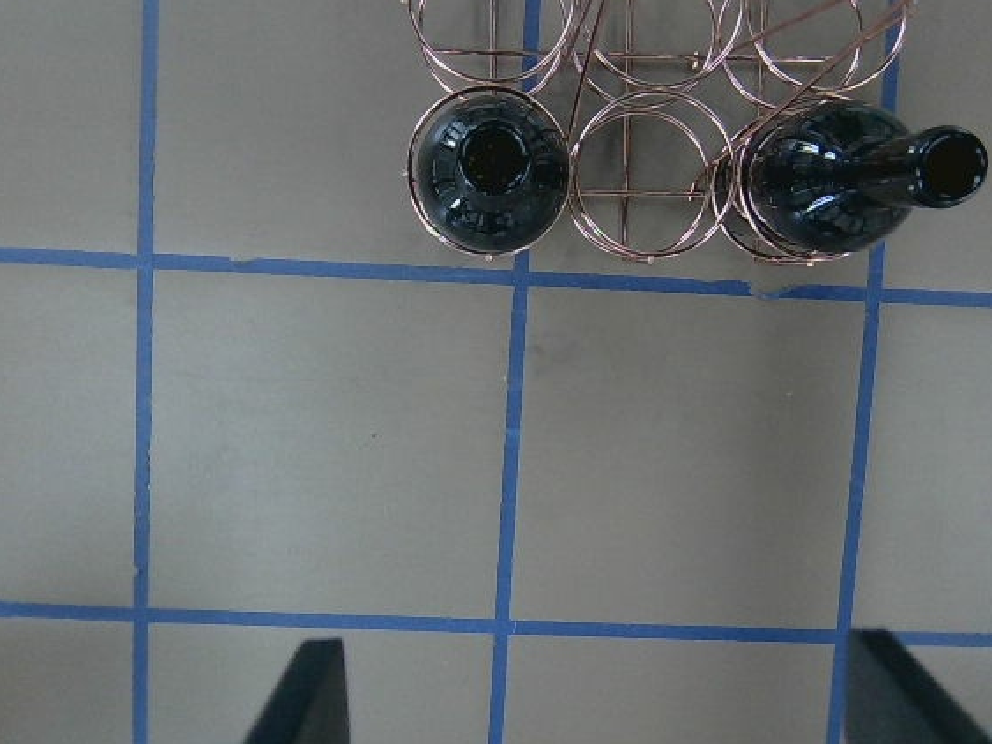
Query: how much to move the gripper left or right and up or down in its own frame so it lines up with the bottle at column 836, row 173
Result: 12.1 cm right and 11.7 cm up
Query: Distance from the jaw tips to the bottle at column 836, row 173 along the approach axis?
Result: 20.7 cm
